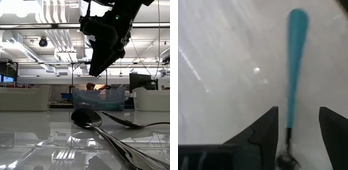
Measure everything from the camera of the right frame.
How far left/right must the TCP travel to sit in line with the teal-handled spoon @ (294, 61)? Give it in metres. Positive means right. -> -0.003
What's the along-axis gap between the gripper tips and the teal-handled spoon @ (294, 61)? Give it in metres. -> 0.035
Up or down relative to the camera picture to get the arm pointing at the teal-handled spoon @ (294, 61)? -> up
